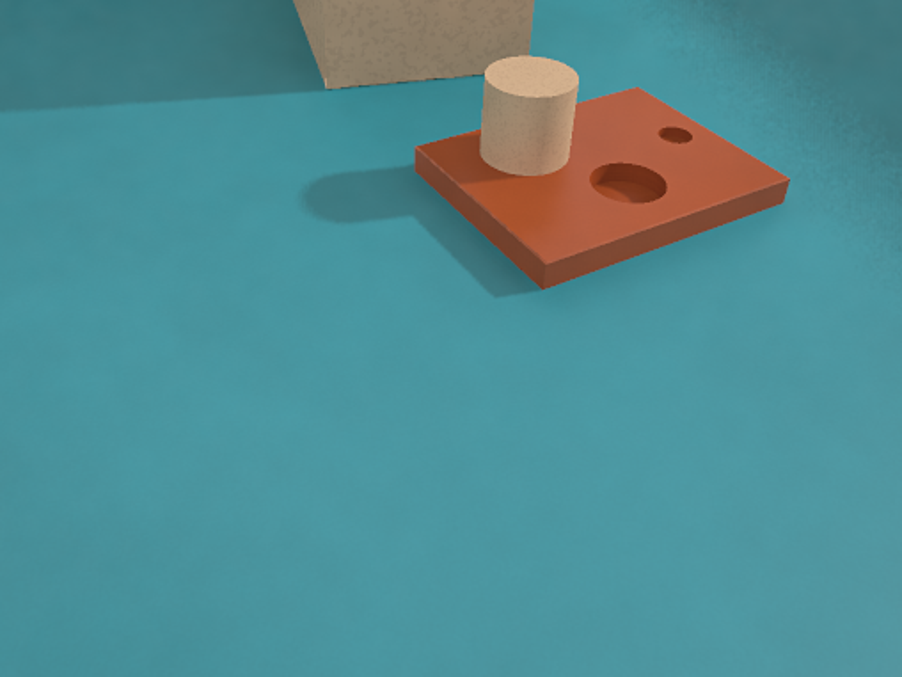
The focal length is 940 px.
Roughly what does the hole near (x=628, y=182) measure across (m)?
0.02
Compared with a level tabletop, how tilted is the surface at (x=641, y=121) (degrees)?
0
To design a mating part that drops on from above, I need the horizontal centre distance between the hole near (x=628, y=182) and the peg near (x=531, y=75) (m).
0.03
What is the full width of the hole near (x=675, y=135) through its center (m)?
0.01
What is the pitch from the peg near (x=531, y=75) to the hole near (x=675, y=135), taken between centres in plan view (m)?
0.05
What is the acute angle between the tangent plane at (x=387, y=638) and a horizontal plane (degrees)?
0
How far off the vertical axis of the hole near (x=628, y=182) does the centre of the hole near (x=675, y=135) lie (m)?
0.04
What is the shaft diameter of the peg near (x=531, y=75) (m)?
0.03
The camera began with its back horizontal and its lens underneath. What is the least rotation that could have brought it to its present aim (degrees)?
49
